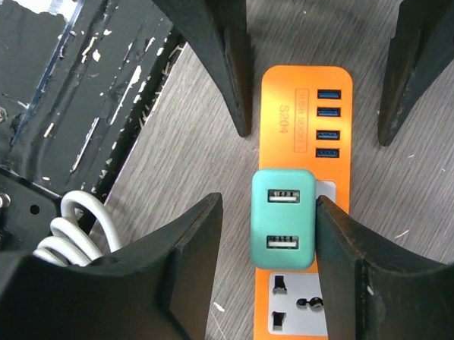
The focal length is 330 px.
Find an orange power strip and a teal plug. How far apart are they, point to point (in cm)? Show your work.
Orange power strip: pixel (292, 121), depth ≈ 17.4 cm
Teal plug: pixel (283, 187), depth ≈ 12.8 cm
Difference in the image plane ≈ 3.2 cm
Depth difference = 17.4 - 12.8 = 4.6 cm
Distance = sqrt(difference in the image plane^2 + depth difference^2) = sqrt(3.2^2 + 4.6^2) = 5.6 cm
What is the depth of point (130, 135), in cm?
20.9
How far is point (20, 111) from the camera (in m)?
0.20
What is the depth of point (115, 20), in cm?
20.6
